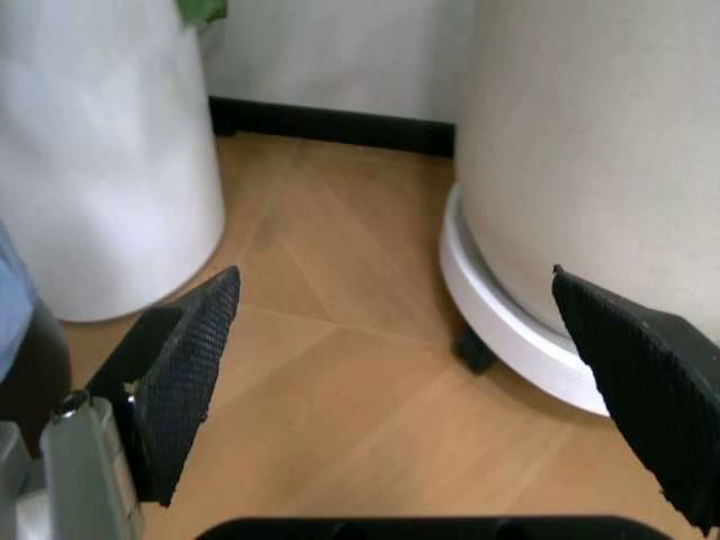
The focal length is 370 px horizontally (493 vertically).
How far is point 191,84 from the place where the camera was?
1.662 ft

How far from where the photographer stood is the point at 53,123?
39.8 cm

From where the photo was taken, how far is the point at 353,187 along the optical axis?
0.76 meters

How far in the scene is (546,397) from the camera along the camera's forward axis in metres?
0.49

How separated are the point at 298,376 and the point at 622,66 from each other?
1.412 feet

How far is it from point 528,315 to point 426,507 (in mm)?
209

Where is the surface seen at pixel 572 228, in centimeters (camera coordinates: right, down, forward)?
(20.9, -3.3, 35.1)

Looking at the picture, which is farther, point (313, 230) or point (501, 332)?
point (313, 230)

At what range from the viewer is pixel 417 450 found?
0.45m

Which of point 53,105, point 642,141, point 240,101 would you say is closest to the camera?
point 642,141

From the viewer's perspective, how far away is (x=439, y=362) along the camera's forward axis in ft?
1.72

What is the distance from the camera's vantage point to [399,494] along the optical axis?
42.3cm

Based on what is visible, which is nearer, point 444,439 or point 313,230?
point 444,439

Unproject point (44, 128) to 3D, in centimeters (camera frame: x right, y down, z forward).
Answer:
(-34.1, -12.0, 39.8)

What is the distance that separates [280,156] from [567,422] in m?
0.67

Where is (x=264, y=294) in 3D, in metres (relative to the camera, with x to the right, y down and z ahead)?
(-0.147, 0.023, 0.592)

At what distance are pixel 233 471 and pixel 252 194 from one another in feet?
1.43

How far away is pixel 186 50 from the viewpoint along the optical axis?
48.0 centimetres

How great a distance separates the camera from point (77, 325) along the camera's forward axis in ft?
1.82

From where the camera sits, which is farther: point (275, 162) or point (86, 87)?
point (275, 162)

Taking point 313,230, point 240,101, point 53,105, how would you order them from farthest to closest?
point 240,101, point 313,230, point 53,105

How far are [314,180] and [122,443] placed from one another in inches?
28.66

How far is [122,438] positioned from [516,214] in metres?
0.41
